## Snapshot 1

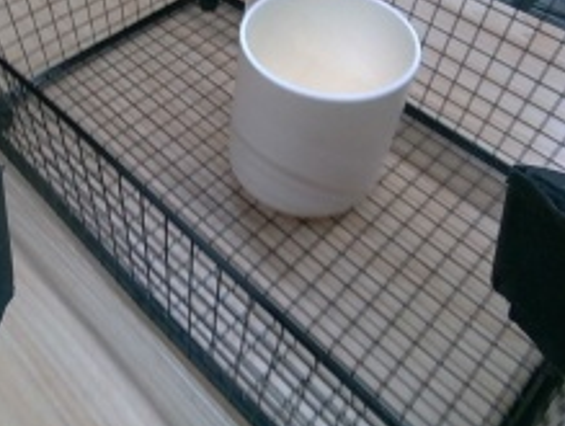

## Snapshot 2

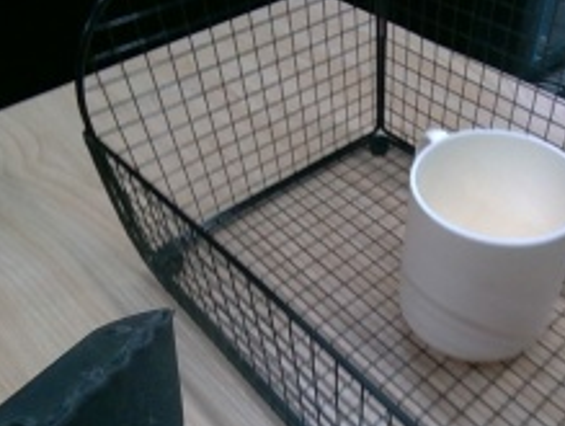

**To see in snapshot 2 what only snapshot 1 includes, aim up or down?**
Down

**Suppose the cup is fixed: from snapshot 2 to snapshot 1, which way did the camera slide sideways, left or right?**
Right

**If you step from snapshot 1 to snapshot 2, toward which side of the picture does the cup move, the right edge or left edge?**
Right edge

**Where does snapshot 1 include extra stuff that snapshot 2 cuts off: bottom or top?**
Bottom

